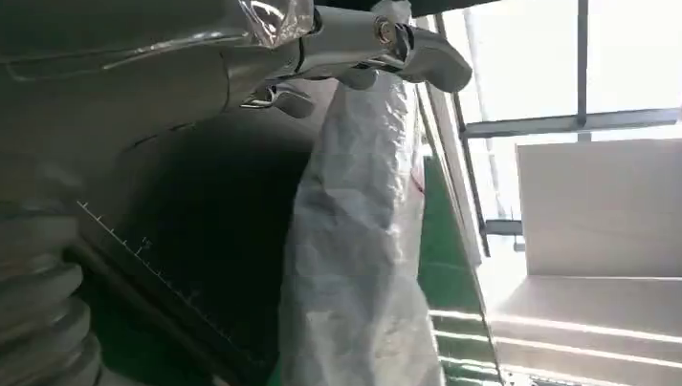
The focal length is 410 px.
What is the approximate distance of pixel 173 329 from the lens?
23.3 cm

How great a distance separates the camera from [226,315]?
25.9 centimetres

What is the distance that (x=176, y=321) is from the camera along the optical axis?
0.761 feet

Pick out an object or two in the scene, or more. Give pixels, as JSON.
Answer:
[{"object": "parcel", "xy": [361, 268]}]

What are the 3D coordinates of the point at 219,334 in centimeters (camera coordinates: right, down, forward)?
(-7.3, 8.6, 25.4)

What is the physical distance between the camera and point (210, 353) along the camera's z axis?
250 millimetres

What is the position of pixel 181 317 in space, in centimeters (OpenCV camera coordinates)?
(-8.7, 6.9, 23.3)

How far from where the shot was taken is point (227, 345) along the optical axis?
10.19 inches

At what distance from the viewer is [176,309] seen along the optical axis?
9.09 inches

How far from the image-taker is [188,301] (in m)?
0.24

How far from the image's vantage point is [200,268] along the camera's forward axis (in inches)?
9.62
